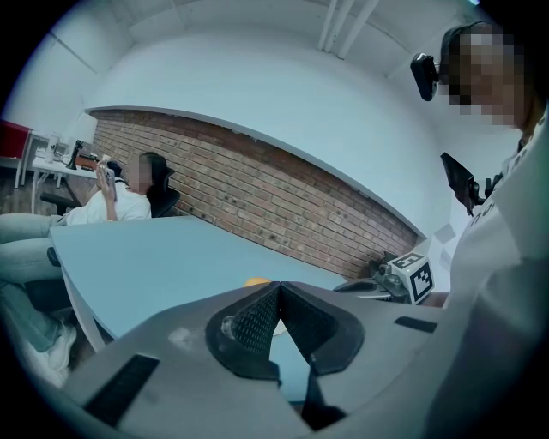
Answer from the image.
depth reading for pixel (287, 229) = 89.2 centimeters
depth reading for pixel (343, 180) = 85.6 centimeters
depth reading for pixel (169, 273) = 25.0 centimeters
depth reading for pixel (306, 266) = 83.9 centimeters
depth reading for pixel (302, 186) = 89.0 centimeters
depth reading for pixel (364, 273) = 96.5 centimeters
pixel (267, 129) camera range = 71.9 centimeters
